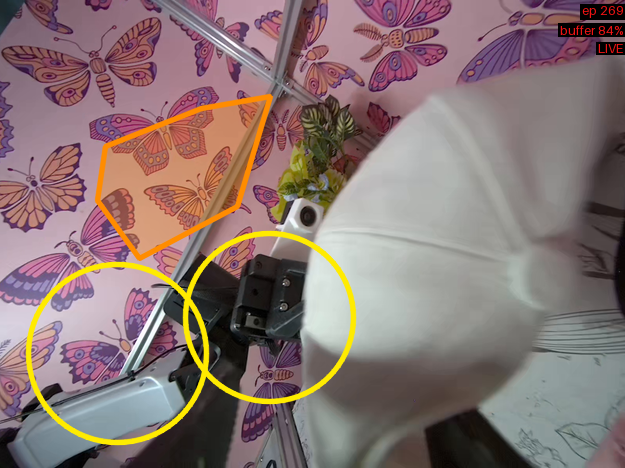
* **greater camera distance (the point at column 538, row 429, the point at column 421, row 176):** The point at column 538, row 429.
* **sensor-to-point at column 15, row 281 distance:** 609 millimetres.
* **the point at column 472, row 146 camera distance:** 75 millimetres.
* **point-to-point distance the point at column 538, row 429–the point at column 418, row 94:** 552 millimetres.
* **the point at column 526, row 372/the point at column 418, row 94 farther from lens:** The point at column 418, row 94.
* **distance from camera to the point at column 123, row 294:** 656 millimetres.
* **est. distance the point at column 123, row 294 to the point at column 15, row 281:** 204 millimetres.
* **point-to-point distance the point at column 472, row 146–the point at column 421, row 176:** 16 millimetres.
